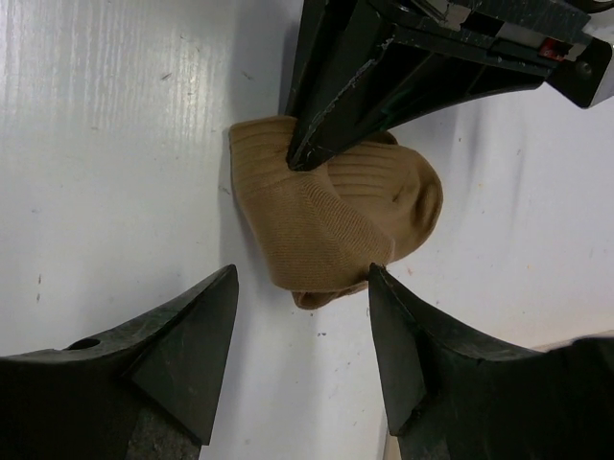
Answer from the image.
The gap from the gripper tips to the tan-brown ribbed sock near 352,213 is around 47 millimeters.
